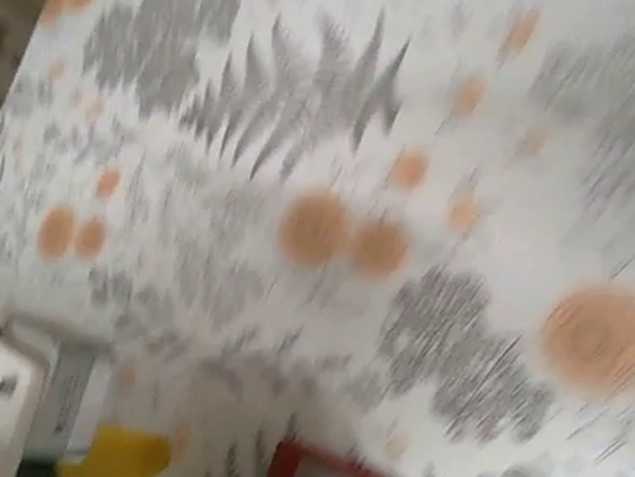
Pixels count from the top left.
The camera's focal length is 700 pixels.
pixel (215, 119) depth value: 42 cm.
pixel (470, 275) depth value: 30 cm.
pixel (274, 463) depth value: 32 cm.
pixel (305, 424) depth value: 32 cm.
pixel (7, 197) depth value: 52 cm.
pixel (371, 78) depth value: 36 cm.
